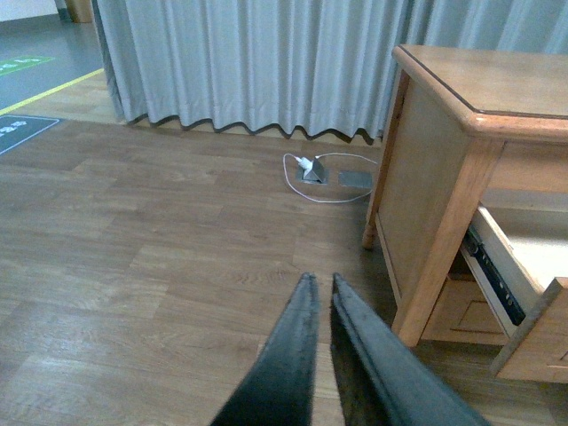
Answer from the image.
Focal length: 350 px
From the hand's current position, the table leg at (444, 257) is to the right.
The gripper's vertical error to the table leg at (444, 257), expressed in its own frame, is 226 millimeters down.
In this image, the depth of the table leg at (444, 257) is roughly 493 millimeters.
